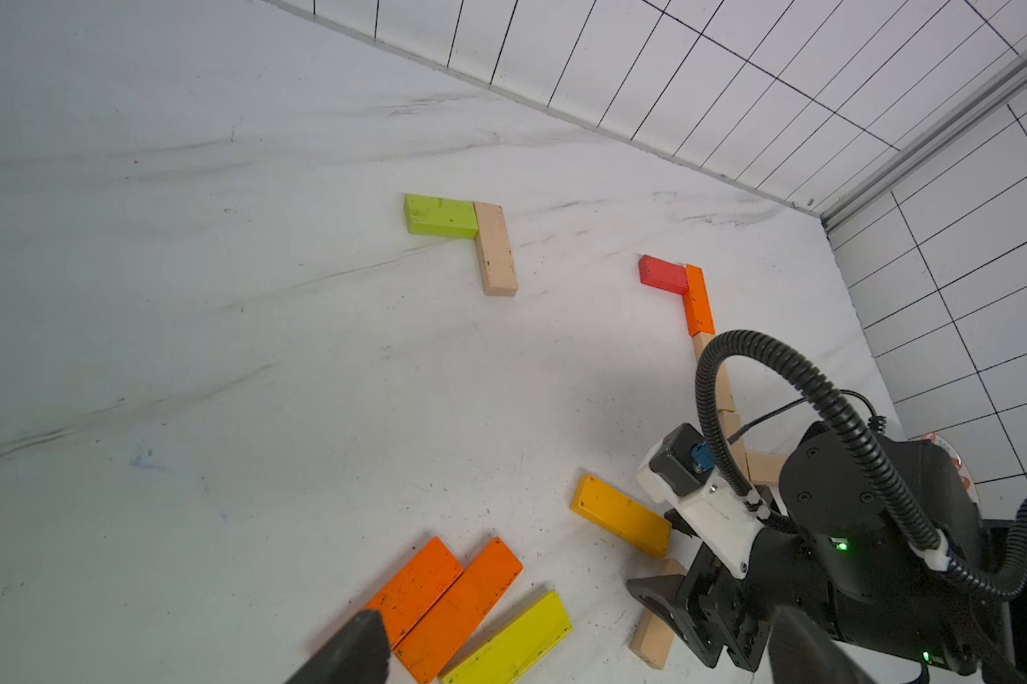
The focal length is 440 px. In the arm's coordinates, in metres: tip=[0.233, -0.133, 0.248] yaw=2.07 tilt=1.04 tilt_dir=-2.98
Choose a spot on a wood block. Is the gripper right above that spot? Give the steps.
Wood block: at (449, 624)
Spot straight below the gripper: (386, 626)
Gap right in the image: about 0.035 m
Gap up in the image: about 0.001 m
Image right, in the arm's axes = (cos(yaw), sin(yaw)) = (cos(2.07), sin(2.07)) = (-0.479, 0.878)
Image up, in the arm's axes = (-sin(yaw), cos(yaw)) = (-0.878, -0.479)
Move = gap right * image right + gap up * image up = 0.035 * (-0.479, 0.878) + 0.001 * (-0.878, -0.479) = (-0.018, 0.030) m
Goal = tip + move = (0.233, -0.133) + (-0.018, 0.030) = (0.215, -0.103) m
Length of the move = sqrt((-0.018)^2 + 0.030^2) = 0.035 m
Lined up (within 0.02 m)? 0.035 >= 0.02, so no
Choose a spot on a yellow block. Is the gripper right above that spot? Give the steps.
Yellow block: at (483, 676)
Spot straight below the gripper: (386, 626)
Gap right in the image: about 0.061 m
Gap up in the image: about -0.025 m
Image right, in the arm's axes = (cos(yaw), sin(yaw)) = (cos(2.07), sin(2.07)) = (-0.479, 0.878)
Image up, in the arm's axes = (-sin(yaw), cos(yaw)) = (-0.878, -0.479)
Move = gap right * image right + gap up * image up = 0.061 * (-0.479, 0.878) + (-0.025) * (-0.878, -0.479) = (-0.007, 0.066) m
Goal = tip + move = (0.233, -0.133) + (-0.007, 0.066) = (0.226, -0.067) m
Length of the move = sqrt((-0.007)^2 + 0.066^2) = 0.066 m
Lined up (within 0.02 m)? 0.066 >= 0.02, so no
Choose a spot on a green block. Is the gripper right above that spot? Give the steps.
Green block: at (440, 217)
Spot straight below the gripper: (386, 626)
Gap right in the image: about -0.014 m (measured parallel to the ground, though from here the point appears right of the landing spot)
Gap up in the image: about 0.299 m
Image right, in the arm's axes = (cos(yaw), sin(yaw)) = (cos(2.07), sin(2.07)) = (-0.479, 0.878)
Image up, in the arm's axes = (-sin(yaw), cos(yaw)) = (-0.878, -0.479)
Move = gap right * image right + gap up * image up = -0.014 * (-0.479, 0.878) + 0.299 * (-0.878, -0.479) = (-0.256, -0.156) m
Goal = tip + move = (0.233, -0.133) + (-0.256, -0.156) = (-0.023, -0.289) m
Length of the move = sqrt((-0.256)^2 + (-0.156)^2) = 0.300 m
Lined up (within 0.02 m)? 0.300 >= 0.02, so no
